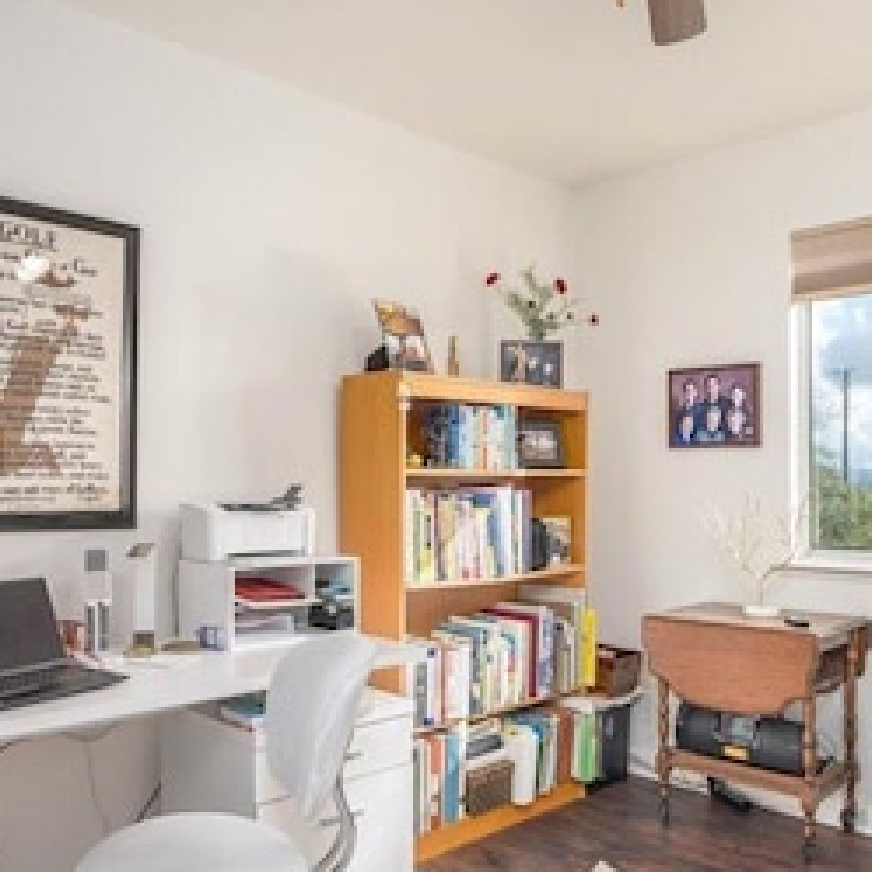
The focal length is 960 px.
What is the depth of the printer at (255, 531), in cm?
270.5
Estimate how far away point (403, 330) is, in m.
3.199
